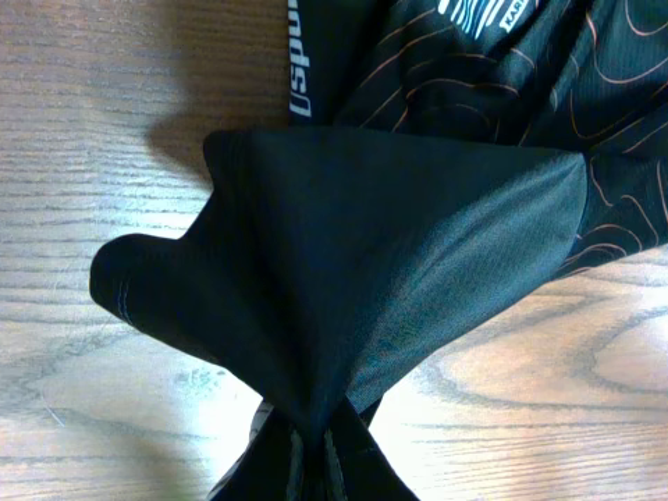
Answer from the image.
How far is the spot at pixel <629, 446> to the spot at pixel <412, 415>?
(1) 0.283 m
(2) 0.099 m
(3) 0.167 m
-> (3)
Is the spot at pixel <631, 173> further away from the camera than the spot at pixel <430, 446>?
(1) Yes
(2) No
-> (2)
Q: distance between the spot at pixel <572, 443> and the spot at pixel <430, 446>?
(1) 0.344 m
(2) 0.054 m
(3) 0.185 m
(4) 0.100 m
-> (4)
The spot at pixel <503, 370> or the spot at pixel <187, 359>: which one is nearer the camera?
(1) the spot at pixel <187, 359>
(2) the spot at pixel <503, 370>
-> (1)
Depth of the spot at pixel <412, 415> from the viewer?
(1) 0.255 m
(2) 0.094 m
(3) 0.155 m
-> (1)
